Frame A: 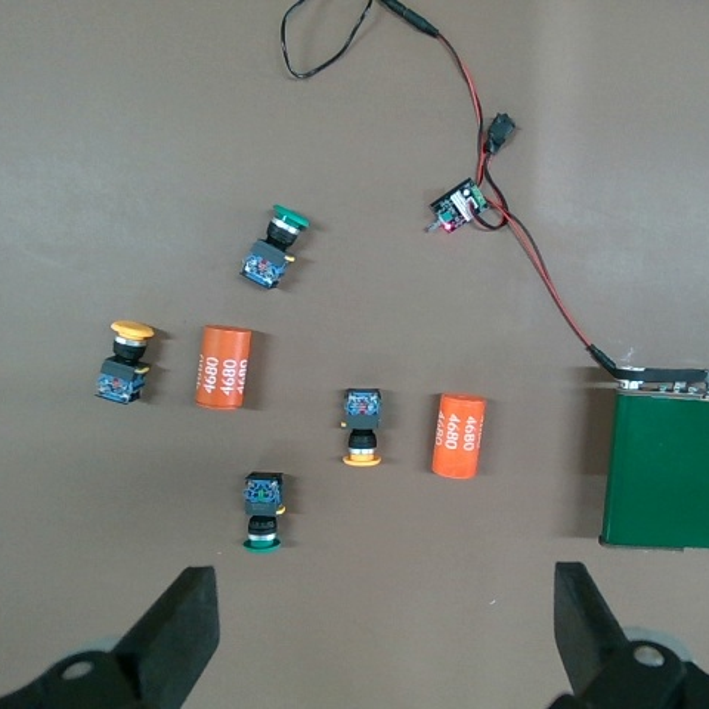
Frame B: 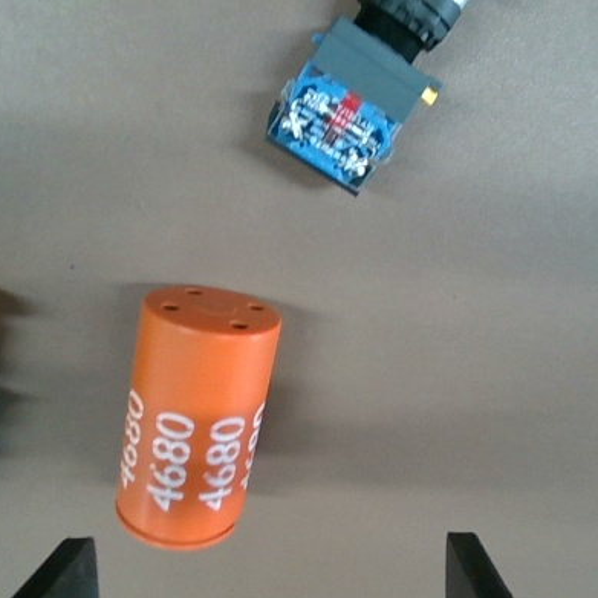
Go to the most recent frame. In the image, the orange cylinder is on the left.
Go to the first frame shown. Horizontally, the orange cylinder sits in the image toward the right.
